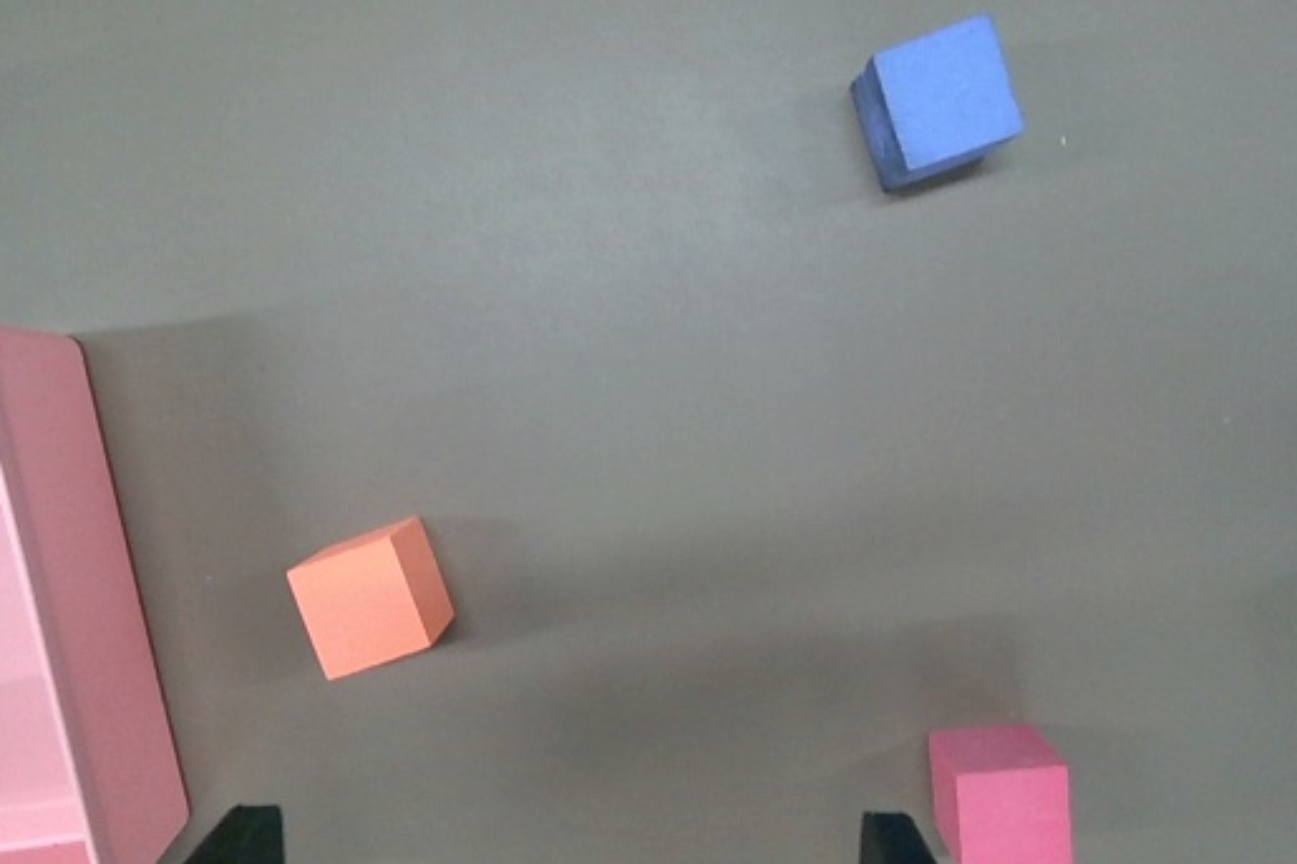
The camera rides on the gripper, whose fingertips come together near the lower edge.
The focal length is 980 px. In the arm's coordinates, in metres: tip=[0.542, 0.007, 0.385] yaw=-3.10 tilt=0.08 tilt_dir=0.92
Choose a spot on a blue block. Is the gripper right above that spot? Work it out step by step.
Blue block: pixel (935, 99)
Spot straight below the gripper: (655, 471)
Offset right in the picture ~ 0.139 m
Offset up in the picture ~ 0.187 m
Picture right, in the arm's axes = (cos(yaw), sin(yaw)) = (cos(-3.10), sin(-3.10)) = (-0.999, -0.042)
Picture up, in the arm's axes = (-sin(yaw), cos(yaw)) = (0.042, -0.999)
Move = offset right * picture right + offset up * picture up = 0.139 * (-0.999, -0.042) + 0.187 * (0.042, -0.999) = (-0.131, -0.193) m
Target = tip + move = (0.542, 0.007) + (-0.131, -0.193) = (0.411, -0.186) m
Length of the move = sqrt((-0.131)**2 + (-0.193)**2) = 0.233 m
Lined up (within 0.02 m)? 0.233 >= 0.02, so no
